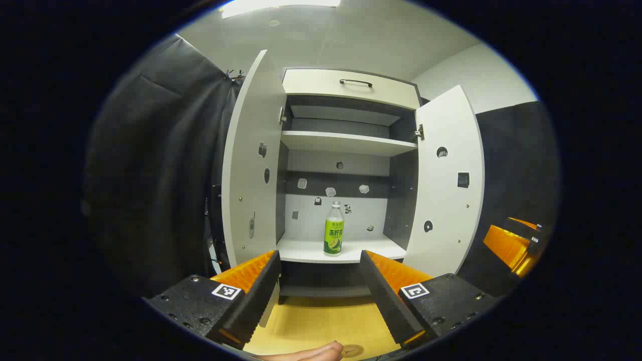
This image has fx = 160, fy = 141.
Calculate the distance from the spot at pixel (426, 94) to the bottle seen at (334, 228). Report lengths in inches. A rough figure will do.
Answer:
99 inches
Identify whichever of the bottle seen at (334, 228) and the spot at pixel (426, 94) lies farther from the camera.
Answer:
the spot at pixel (426, 94)
Would you say the spot at pixel (233, 272) sits under 7 inches away from the camera? Return a boolean.
Answer:
true
Which would the camera see as farther away: the spot at pixel (333, 152) or the spot at pixel (252, 187)?
Answer:
the spot at pixel (333, 152)
Looking at this photo, what's the depth of the spot at pixel (417, 144) in inches? A rough figure will do.
Answer:
19 inches
The spot at pixel (201, 159): less than 50 inches from camera? Return a boolean.
Answer:
true
Give the depth of the spot at pixel (358, 133) relative to the camera. Report lengths in inches. A rough figure will do.
Answer:
28 inches
